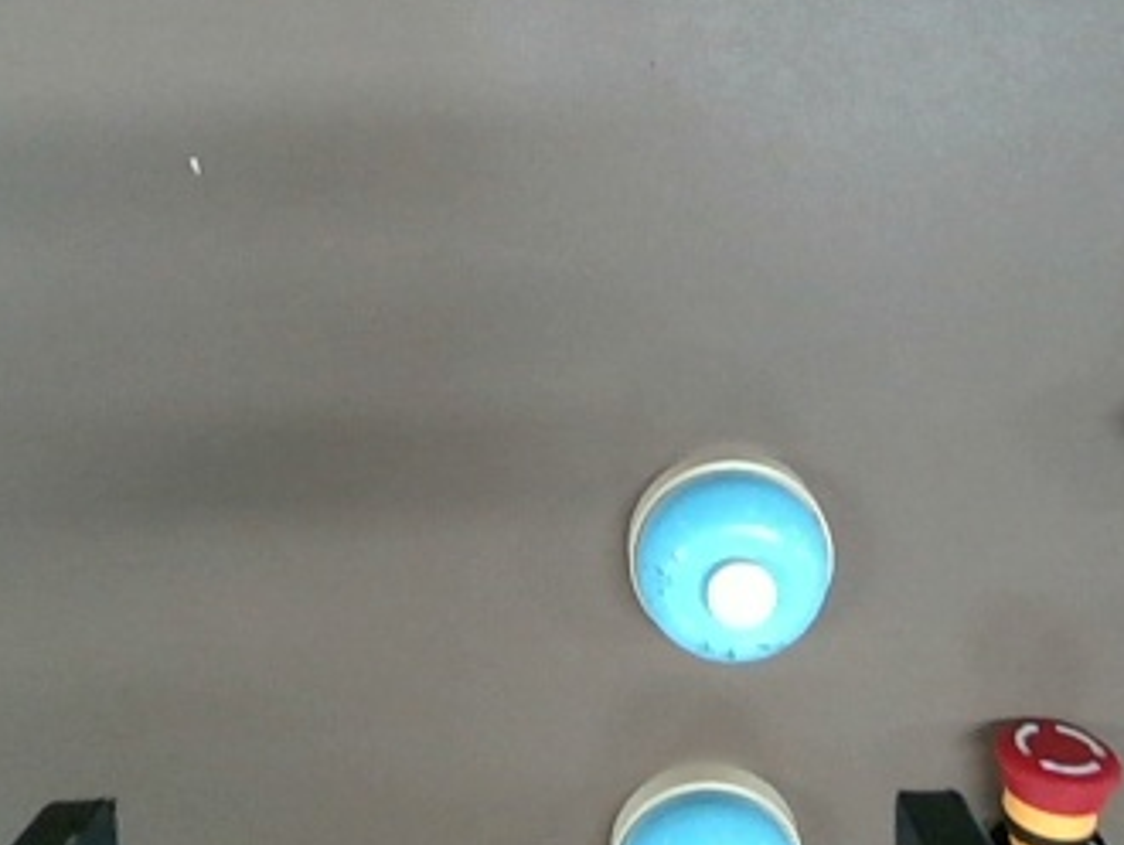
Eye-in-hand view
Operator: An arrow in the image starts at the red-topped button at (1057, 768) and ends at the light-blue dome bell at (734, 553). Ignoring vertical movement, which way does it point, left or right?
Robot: left
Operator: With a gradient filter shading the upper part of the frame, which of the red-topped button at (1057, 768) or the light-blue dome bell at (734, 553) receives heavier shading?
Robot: the light-blue dome bell
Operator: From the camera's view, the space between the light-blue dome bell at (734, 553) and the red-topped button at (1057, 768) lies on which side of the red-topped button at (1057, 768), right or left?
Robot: left
